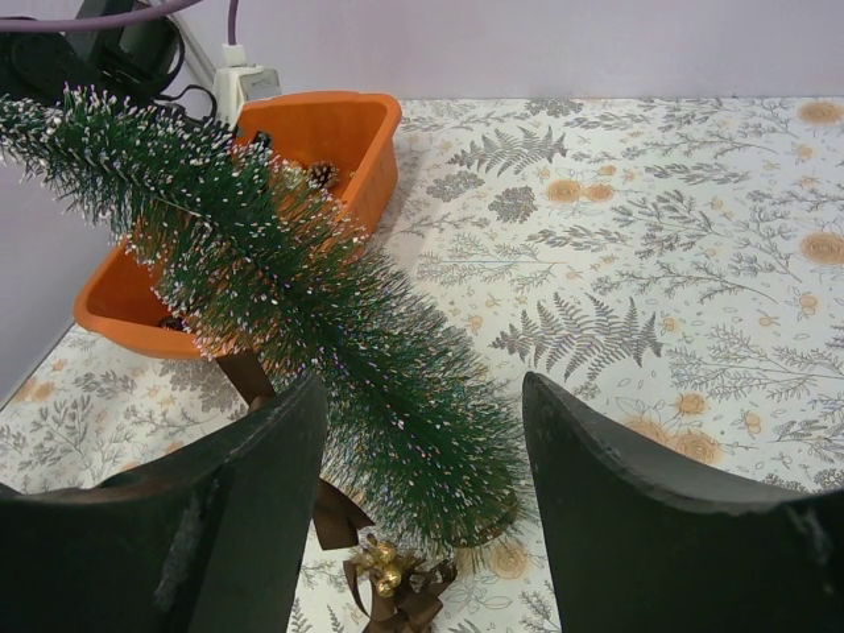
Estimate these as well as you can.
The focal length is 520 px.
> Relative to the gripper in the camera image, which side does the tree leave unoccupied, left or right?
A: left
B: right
B
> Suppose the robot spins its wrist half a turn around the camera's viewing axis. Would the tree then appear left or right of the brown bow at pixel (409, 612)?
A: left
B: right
B
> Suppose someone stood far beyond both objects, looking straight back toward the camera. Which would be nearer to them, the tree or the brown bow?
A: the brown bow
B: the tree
A
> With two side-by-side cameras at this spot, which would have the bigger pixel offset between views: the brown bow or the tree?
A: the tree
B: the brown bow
A
